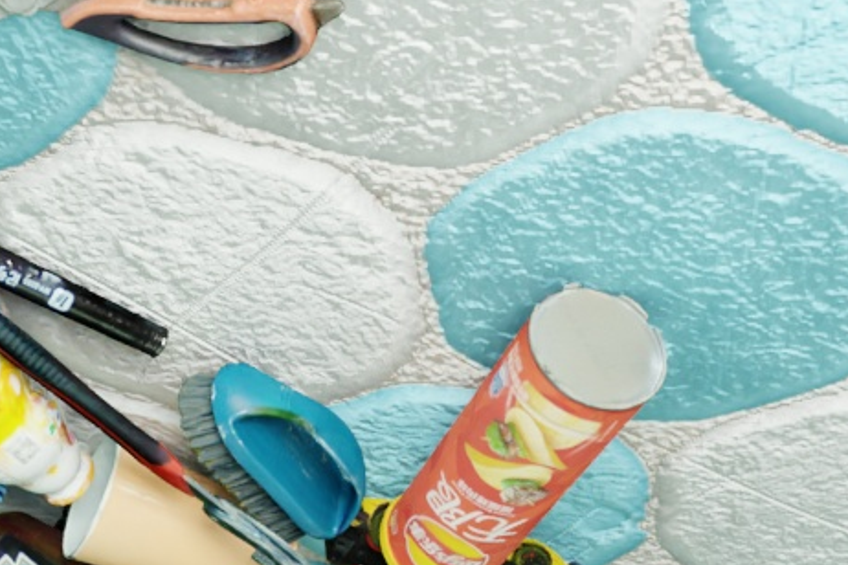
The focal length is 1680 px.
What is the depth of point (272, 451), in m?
0.888
